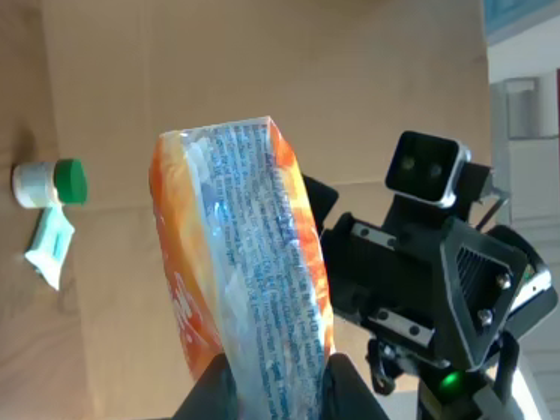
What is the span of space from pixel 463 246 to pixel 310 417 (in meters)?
0.169

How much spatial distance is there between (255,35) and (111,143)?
310 mm

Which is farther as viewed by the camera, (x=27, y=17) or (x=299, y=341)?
(x=27, y=17)

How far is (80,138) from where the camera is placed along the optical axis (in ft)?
2.764

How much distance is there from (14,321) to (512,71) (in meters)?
2.293

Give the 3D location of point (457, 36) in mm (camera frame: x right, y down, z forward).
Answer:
(298, -292, 819)

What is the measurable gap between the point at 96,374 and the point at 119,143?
0.398 meters

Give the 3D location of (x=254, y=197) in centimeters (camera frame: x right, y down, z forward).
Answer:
(-0.5, -0.3, 9.6)

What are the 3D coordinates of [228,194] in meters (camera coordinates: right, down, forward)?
(-0.010, -0.003, 0.096)

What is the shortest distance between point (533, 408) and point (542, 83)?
4.914 ft

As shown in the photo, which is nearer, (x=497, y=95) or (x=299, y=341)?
(x=299, y=341)

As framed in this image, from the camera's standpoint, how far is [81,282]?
2.723ft

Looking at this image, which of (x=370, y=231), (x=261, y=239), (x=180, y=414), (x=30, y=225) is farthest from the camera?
(x=30, y=225)

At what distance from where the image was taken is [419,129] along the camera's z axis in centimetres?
83.3

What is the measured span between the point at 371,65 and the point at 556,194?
1897mm

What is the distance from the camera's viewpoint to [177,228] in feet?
0.314

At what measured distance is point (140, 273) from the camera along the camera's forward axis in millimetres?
840

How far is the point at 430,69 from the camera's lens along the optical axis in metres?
0.823

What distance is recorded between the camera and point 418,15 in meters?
0.818

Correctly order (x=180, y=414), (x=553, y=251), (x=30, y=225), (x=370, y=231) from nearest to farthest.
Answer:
(x=180, y=414)
(x=370, y=231)
(x=30, y=225)
(x=553, y=251)

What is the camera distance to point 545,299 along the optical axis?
0.345m

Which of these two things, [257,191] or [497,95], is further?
[497,95]

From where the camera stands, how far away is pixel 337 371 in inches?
3.27
